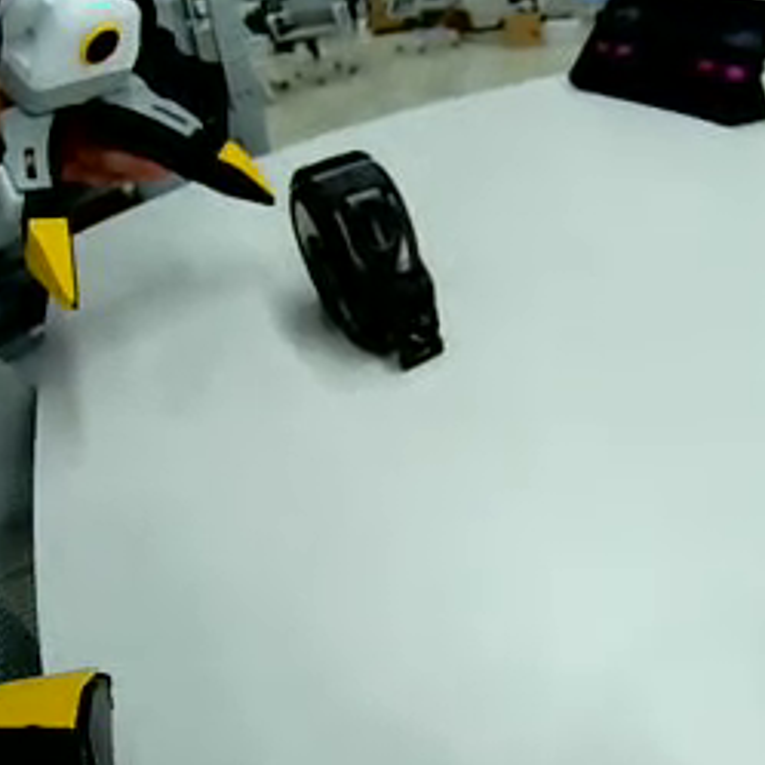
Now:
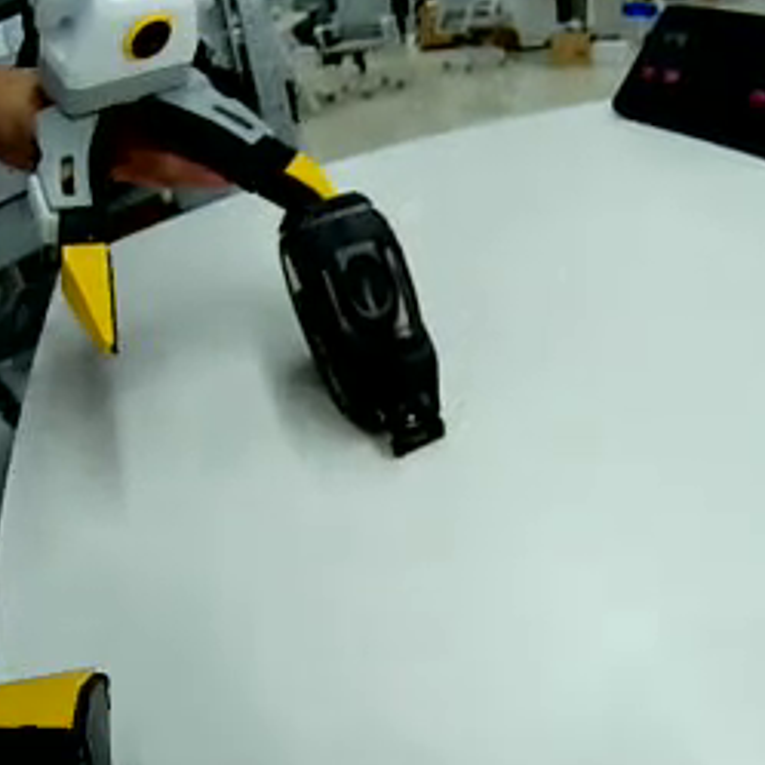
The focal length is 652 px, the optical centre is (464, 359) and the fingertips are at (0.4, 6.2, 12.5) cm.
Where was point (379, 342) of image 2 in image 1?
[384, 275]
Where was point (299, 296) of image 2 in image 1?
[310, 239]
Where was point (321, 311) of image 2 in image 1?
[334, 249]
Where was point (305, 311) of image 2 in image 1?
[316, 252]
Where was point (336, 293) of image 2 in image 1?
[348, 231]
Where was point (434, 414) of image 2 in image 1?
[434, 332]
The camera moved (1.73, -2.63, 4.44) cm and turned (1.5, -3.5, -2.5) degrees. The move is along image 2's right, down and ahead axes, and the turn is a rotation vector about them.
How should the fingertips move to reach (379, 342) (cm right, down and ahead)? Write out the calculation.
Match in image 1: (384, 275)
Lens distortion: small
Corrected for the turn = (384, 275) rotated by (-1.5, 3.5, 2.5) degrees = (428, 290)
Shift in y = 290 - 342 = -52 px
Pixels from centre = 290 - 359 = -69 px
Depth = (focal length × move down - pixels from centre × move ahead) / shift = (652 × (-2.63) - (-69) × 4.44) / (-52) = (-1714.76 - (-306.36)) / (-52) = -1408.4 / (-52) = 27.1 cm
Right of the camera = (x - centre x) × depth / focal length = (379 - 464) × 27.1 / 652 = -3.5 cm
Down from the camera = (y - centre y) × depth / focal length = (342 - 359) × 27.1 / 652 = -0.7 cm
From the fingertips = (right, down, depth) - fingertips = (-3.5, -0.7, 27.1) - (0.4, 6.2, 12.5) = (-3.9, -6.9, 14.6) cm
Between the fingers? no
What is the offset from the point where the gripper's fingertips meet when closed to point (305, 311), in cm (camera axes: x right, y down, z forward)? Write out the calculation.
Match in image 1: (316, 252)
Lens distortion: small
Corrected for the turn = (316, 252) rotated by (-1.5, 3.5, 2.5) degrees = (362, 265)
Shift in x = 362 - 305 = 57 px
Pixels from centre = 362 - 464 = -102 px
Depth = (focal length × move right - pixels from centre × move ahead) / shift = (652 × 1.73 - (-102) × 4.44) / 57 = (1127.96 - (-452.88)) / 57 = 1580.84 / 57 = 27.7 cm
Right of the camera ≈ -6.9 cm
Down from the camera ≈ -2.1 cm
From the fingertips = (right, down, depth) - fingertips = (-6.9, -2.1, 27.7) - (0.4, 6.2, 12.5) = (-7.3, -8.3, 15.2) cm
Between the fingers? no
